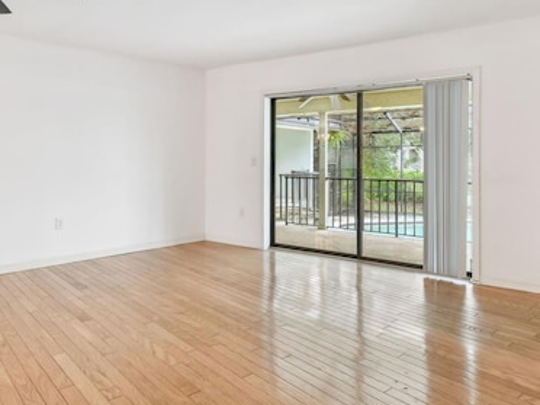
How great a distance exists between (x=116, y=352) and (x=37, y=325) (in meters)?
0.82

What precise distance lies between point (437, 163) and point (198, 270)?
8.92 ft

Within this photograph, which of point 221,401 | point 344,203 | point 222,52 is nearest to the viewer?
point 221,401

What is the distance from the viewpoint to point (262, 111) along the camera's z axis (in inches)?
216

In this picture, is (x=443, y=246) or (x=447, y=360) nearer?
(x=447, y=360)

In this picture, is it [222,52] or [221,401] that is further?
[222,52]

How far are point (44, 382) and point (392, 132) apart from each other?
4.56 m

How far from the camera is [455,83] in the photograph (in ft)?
13.1

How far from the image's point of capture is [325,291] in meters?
3.89

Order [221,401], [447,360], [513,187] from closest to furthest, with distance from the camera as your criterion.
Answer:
[221,401]
[447,360]
[513,187]

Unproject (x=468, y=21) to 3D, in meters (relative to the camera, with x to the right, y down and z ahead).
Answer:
(1.80, -1.66, 3.69)

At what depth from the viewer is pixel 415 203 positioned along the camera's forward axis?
5.94 meters

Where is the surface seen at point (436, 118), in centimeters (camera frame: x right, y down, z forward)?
(165, -85, 413)

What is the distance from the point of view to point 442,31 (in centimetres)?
400

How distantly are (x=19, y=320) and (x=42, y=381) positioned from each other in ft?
3.45

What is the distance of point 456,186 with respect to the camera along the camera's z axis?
411 centimetres

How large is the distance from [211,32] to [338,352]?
10.2 feet

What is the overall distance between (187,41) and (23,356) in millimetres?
3256

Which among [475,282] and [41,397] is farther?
[475,282]

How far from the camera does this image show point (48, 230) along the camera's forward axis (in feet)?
15.3

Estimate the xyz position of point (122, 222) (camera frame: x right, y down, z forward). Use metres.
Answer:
(-1.87, 0.24, 5.29)

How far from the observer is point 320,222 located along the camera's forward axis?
6.99m

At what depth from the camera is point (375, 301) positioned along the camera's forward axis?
3613 millimetres
